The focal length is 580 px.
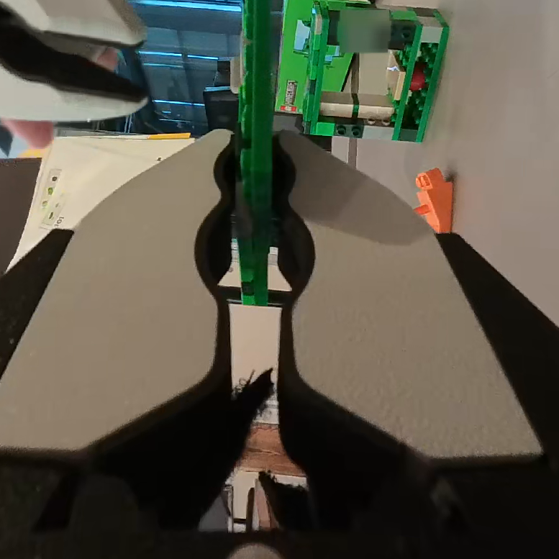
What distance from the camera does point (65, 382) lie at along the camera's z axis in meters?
0.073

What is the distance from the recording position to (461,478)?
68mm

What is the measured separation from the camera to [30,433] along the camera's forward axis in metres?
0.068

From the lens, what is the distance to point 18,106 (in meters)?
0.154

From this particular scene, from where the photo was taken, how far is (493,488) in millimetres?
67

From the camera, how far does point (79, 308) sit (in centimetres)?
8.1

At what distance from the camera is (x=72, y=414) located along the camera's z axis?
2.74 inches

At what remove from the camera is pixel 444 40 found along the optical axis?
0.898 feet
